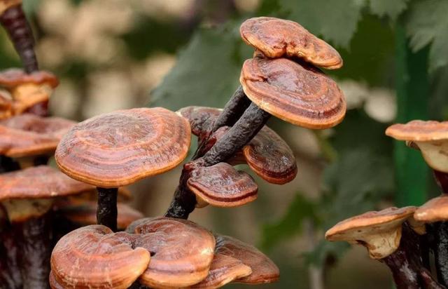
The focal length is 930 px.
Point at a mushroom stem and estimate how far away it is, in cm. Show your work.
Position in the image: (107, 207)
Edges: (106, 189), (112, 230)
Size in pixels = √((112 - 106)² + (230 - 189)²) = 41 px
Physical size ≈ 3.4 cm
Distance = focal length × physical size / size in pixels = 930 × 3.4 / 41 = 77.1 cm
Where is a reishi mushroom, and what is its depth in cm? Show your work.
Position in the image: (122, 152)
Edges: (66, 173), (189, 124)
Size in pixels = √((189 - 66)² + (173 - 124)²) = 132 px
Physical size ≈ 10.0 cm
Distance = focal length × physical size / size in pixels = 930 × 10.0 / 132 = 70.5 cm
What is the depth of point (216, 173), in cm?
71.5
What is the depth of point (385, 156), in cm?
112.5
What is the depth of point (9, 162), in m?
0.87
